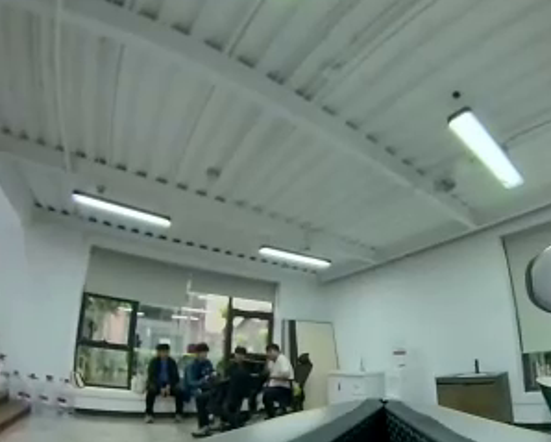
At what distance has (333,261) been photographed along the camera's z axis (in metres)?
5.290

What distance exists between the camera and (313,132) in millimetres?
2156

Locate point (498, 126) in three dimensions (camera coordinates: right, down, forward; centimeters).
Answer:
(180.5, -90.6, 185.4)

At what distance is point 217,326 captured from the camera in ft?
16.937

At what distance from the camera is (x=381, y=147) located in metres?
2.419

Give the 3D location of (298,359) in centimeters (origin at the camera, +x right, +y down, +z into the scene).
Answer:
(28.9, 238.6, 454.3)

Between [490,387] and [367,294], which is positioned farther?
[367,294]

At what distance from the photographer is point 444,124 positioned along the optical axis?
2024mm

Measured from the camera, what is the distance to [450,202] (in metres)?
2.793

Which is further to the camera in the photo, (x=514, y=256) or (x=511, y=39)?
(x=514, y=256)

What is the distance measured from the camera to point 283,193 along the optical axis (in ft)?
11.150

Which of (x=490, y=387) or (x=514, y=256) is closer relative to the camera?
(x=490, y=387)

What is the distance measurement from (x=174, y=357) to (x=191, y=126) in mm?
3870

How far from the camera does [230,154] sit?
2.882m

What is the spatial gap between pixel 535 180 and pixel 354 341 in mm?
3971

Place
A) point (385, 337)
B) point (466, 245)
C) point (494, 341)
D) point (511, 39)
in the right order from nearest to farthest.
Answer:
point (511, 39), point (494, 341), point (466, 245), point (385, 337)

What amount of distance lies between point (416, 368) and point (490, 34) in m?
4.090

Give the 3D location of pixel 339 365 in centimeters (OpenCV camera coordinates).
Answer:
(107.8, 274.2, 479.9)

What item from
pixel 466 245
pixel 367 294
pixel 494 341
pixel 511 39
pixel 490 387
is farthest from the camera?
pixel 367 294

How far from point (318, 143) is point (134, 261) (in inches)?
154.74

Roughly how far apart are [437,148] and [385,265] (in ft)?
9.016

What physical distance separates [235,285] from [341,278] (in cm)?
209.0

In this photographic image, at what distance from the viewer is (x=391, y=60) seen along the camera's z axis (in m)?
1.685
